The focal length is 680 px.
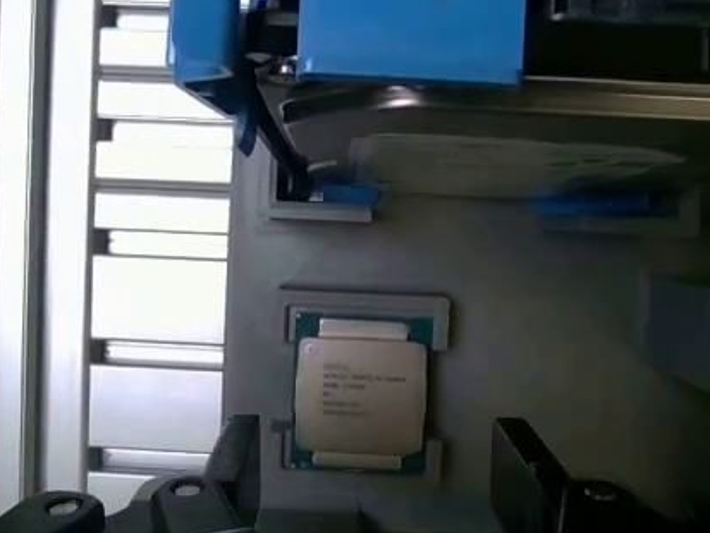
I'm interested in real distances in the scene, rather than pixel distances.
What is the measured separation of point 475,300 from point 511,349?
0.021 metres

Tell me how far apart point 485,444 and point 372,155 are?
5.45 inches

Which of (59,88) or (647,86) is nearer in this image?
(647,86)

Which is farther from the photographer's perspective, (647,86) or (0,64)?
(0,64)

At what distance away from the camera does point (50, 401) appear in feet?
0.784

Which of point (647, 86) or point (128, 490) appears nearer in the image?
point (647, 86)

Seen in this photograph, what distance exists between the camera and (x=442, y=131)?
0.103 m

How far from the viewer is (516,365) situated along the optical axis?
0.234 meters

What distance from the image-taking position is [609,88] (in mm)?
83

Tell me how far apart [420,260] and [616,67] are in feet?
0.496

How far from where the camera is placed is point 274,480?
23.1 cm

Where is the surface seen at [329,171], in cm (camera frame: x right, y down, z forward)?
(-0.6, -2.4, 16.7)

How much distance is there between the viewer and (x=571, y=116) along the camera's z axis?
88 millimetres

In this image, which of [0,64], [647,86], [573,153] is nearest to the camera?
[647,86]

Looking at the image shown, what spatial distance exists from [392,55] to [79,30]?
0.638 feet

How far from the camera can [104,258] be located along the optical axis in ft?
0.774

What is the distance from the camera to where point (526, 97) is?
84 millimetres

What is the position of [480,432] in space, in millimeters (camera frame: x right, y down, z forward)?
(43, 57, 235)

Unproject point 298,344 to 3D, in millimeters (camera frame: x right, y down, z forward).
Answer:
(-18, 25, 220)

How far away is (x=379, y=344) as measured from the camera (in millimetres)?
218

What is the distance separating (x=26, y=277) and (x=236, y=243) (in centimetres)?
7.6

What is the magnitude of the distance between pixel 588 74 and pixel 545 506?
7.0 centimetres

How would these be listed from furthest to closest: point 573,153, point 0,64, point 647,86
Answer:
point 0,64 → point 573,153 → point 647,86
